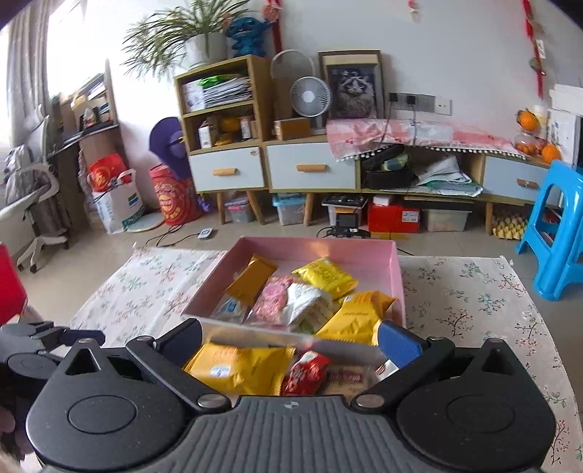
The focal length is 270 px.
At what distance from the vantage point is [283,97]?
103.9 cm

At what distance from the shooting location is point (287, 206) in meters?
1.231

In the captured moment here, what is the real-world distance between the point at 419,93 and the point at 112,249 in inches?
72.38

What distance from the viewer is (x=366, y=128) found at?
0.955m

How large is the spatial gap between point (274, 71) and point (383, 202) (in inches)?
30.39

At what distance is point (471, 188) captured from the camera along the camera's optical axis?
0.897 metres

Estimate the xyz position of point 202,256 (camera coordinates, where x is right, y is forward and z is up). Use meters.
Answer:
(-0.172, 0.499, 0.001)

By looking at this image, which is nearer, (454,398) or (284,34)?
(454,398)

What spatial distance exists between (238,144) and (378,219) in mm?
683

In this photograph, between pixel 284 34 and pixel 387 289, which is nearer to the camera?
pixel 387 289

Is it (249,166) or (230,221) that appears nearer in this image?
(249,166)

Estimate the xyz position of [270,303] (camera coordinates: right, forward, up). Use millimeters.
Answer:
(-28, 326, -57)

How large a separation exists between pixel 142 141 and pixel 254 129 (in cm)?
88.0

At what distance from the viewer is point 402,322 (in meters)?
0.255

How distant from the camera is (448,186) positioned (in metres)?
0.931

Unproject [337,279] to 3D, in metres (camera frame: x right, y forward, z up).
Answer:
(0.059, 0.358, -0.030)

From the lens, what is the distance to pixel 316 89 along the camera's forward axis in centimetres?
97.3

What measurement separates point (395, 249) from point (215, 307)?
266mm

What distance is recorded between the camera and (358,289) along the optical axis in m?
0.373

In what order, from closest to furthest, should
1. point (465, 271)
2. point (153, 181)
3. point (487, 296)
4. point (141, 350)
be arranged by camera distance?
point (141, 350), point (487, 296), point (465, 271), point (153, 181)

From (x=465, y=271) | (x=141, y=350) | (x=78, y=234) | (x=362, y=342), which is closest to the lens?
(x=141, y=350)

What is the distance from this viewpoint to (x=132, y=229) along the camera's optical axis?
149.0cm

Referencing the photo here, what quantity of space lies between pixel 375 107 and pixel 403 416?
1.303 m
